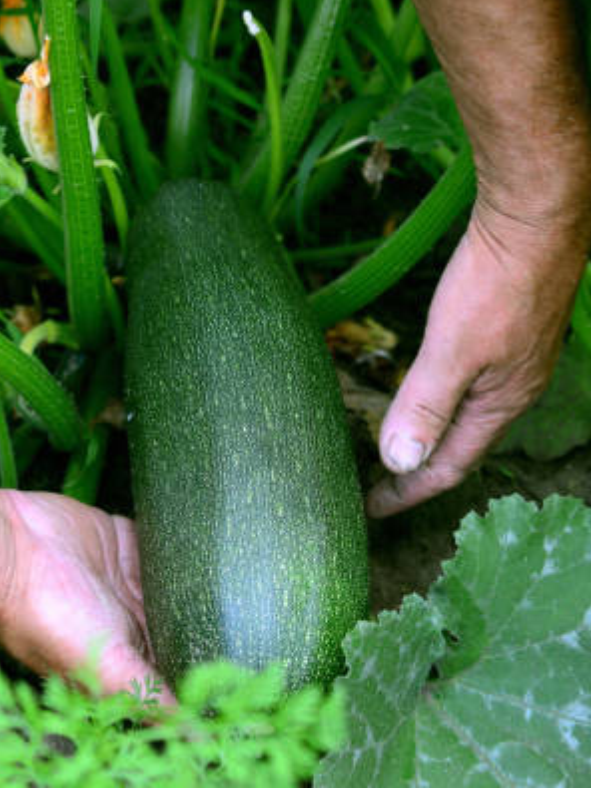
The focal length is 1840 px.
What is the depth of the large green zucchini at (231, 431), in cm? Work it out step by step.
Edge pixels: (212, 182), (263, 668)
Actual size: about 25.2 cm
Size in the image = sqrt((263 - 212)^2 + (668 - 182)^2) = 489 px
Distance from the camera = focal length * actual size / size in the image = 1840 * 25.2 / 489 = 94.8 cm
